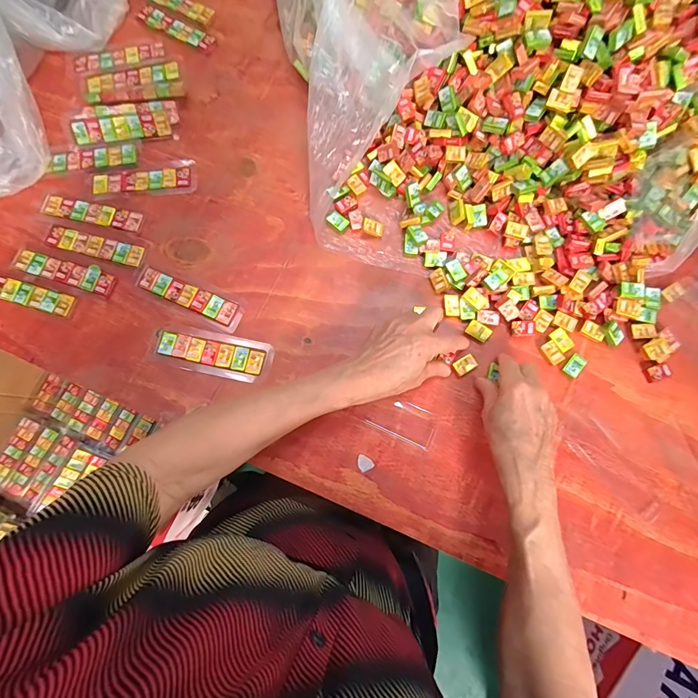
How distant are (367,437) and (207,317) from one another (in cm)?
22.7

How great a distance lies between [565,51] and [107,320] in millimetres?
588

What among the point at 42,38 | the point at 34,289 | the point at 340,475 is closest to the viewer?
the point at 340,475

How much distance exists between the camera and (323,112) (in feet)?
1.395

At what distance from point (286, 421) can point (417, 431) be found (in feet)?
0.492

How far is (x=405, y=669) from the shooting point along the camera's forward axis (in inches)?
10.16

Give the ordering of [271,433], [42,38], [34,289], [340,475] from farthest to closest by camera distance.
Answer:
1. [42,38]
2. [34,289]
3. [340,475]
4. [271,433]

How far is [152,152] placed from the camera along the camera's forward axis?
1.549 feet

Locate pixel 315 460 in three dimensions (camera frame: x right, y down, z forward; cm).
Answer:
(-3.6, 12.0, 38.9)

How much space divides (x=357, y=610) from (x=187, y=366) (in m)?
0.295

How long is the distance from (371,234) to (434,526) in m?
0.333

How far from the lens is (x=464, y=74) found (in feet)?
1.387

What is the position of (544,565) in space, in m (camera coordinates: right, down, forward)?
(0.159, 0.177, 0.292)

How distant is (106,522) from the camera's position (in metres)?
0.231

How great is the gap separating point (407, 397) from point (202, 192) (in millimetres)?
356

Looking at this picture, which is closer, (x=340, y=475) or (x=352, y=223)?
(x=340, y=475)

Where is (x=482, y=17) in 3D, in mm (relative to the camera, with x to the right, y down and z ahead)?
(147, -364, 409)

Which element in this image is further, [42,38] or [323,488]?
[42,38]

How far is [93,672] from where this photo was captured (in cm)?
17.9

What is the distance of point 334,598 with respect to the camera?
0.304 m

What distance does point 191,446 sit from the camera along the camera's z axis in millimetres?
303

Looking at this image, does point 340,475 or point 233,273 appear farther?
point 233,273

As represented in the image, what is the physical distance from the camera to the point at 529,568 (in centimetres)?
29.4
